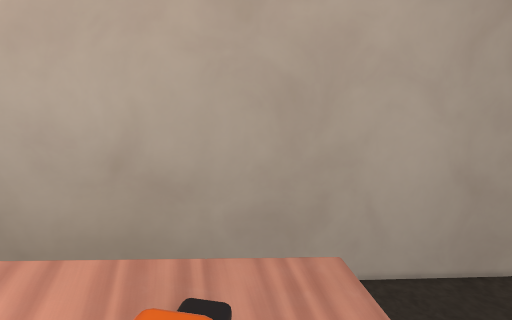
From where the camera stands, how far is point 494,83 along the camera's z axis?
6.937 ft

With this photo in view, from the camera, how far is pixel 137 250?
1982 mm

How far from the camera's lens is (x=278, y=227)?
2091 millimetres

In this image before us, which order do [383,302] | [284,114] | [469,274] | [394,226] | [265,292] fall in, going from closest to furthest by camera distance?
[265,292] → [284,114] → [383,302] → [394,226] → [469,274]

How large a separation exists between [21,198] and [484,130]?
7.062 ft

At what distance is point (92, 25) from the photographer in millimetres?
1702

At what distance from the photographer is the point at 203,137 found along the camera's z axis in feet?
6.25

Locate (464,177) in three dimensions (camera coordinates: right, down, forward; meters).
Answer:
(1.054, 0.088, 2.223)

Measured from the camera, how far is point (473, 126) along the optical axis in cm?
215.4

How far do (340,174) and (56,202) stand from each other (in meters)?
1.27

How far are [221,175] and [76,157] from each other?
61.2cm

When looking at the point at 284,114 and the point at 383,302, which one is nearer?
the point at 284,114

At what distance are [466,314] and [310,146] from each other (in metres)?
1.06

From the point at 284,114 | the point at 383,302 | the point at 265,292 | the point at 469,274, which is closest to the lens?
the point at 265,292

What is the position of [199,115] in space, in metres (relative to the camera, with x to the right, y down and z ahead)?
(-0.241, -0.190, 1.876)

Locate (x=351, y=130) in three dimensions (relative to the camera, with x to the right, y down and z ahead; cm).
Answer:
(44.2, -13.6, 203.3)

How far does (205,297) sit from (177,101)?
4.218 ft

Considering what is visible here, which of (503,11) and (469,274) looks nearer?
(503,11)

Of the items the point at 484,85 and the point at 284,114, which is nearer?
the point at 284,114

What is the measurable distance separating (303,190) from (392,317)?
688 mm

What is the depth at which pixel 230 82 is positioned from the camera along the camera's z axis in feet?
6.12

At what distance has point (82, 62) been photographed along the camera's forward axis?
5.676 feet

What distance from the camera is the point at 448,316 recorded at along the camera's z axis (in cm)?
200.9
